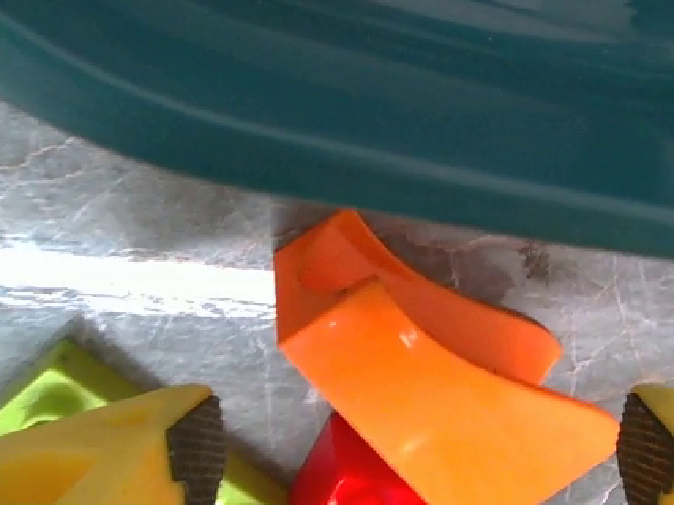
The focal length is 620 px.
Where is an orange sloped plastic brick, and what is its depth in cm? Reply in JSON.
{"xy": [444, 414], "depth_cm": 10.7}
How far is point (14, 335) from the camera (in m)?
0.117
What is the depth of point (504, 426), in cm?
11.1
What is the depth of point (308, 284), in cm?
10.7
